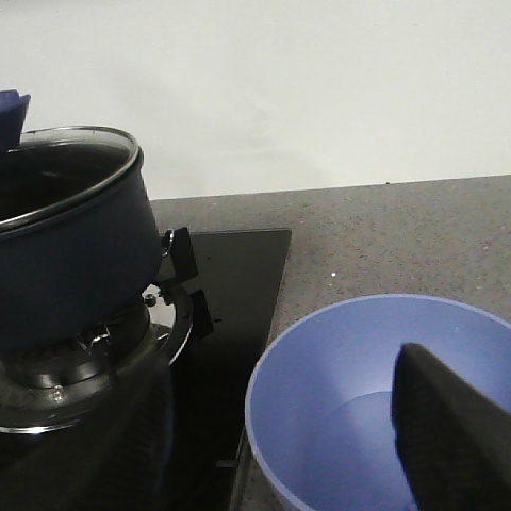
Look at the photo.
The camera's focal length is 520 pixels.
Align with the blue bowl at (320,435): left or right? Looks like right.
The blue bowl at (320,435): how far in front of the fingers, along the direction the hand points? It's 15.0 cm.
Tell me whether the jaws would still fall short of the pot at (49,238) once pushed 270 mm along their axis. Nope
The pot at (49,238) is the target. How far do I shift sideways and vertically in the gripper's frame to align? You'd move 13.0 cm to the left and 3.0 cm down.
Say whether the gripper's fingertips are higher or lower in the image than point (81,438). The gripper's fingertips are higher in the image.
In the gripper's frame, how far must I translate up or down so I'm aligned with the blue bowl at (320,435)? Go 14.3 cm down.
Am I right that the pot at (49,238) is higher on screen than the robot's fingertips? Yep.
